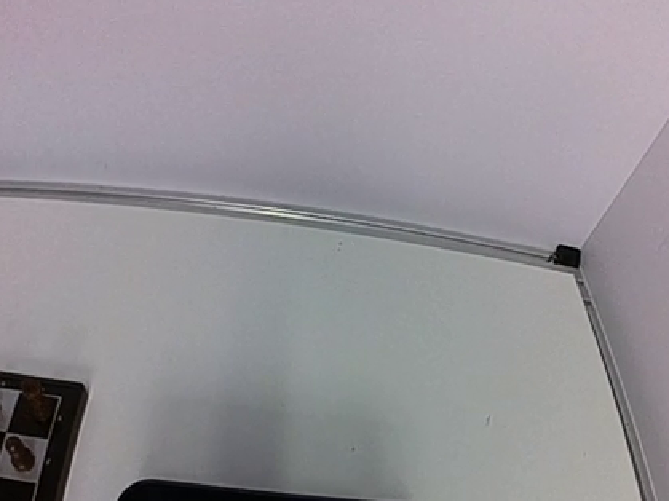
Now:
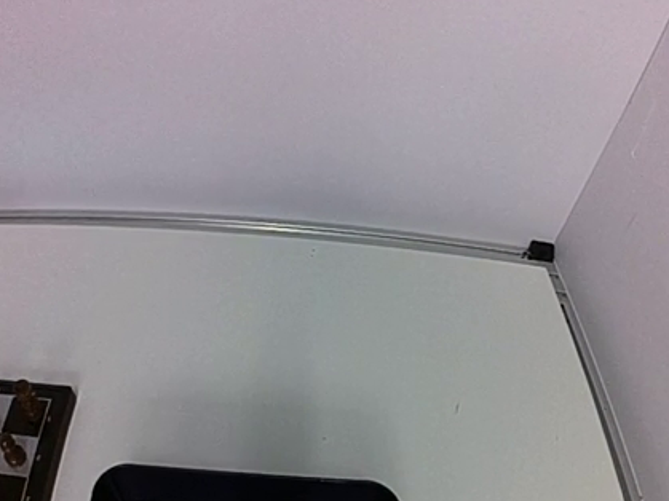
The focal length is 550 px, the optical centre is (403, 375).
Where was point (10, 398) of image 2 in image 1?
[16, 393]
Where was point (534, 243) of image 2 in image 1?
[560, 247]
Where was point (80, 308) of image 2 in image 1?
[91, 295]
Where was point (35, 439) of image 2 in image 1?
[45, 441]
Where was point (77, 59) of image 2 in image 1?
[98, 25]
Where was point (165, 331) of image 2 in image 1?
[183, 324]
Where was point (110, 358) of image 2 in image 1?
[125, 352]
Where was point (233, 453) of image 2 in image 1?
[259, 463]
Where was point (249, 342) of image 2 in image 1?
[274, 341]
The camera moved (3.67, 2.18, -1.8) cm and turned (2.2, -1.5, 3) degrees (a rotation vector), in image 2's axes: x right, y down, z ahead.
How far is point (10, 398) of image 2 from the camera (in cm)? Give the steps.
In image 1: (16, 393)
Lens distortion: too large to triangulate
Estimated depth ~ 33.6 cm
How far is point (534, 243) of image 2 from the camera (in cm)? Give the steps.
In image 1: (560, 247)
Lens distortion: too large to triangulate
Estimated depth ~ 63.7 cm
